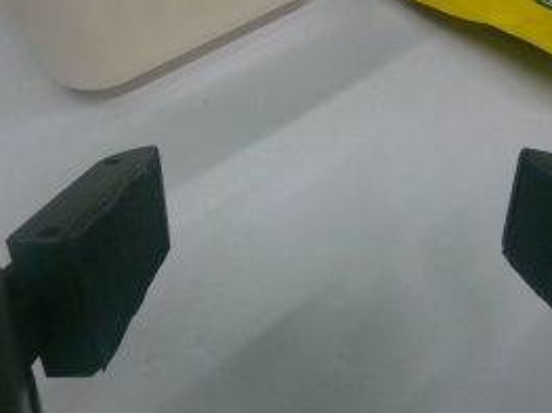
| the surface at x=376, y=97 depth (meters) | 0.174 |
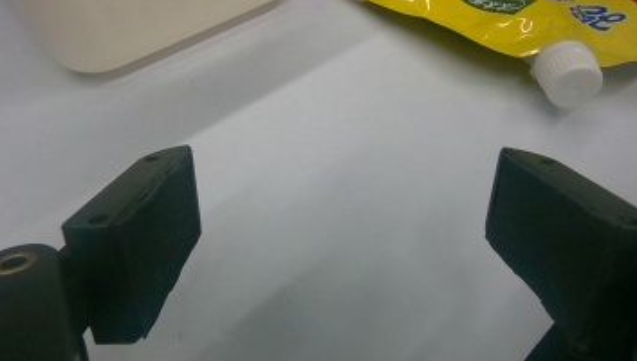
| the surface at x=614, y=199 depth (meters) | 0.075 |
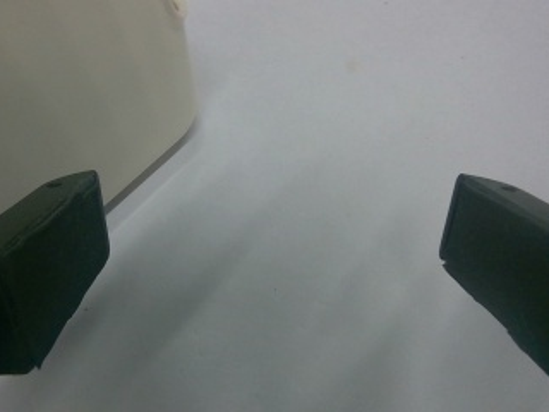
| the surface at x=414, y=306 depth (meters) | 0.120 |
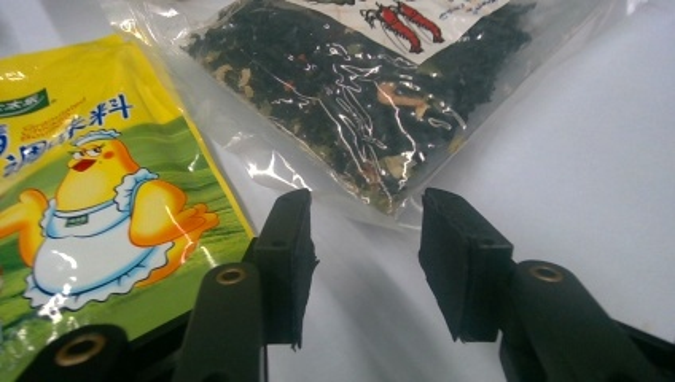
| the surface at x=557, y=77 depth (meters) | 0.179 |
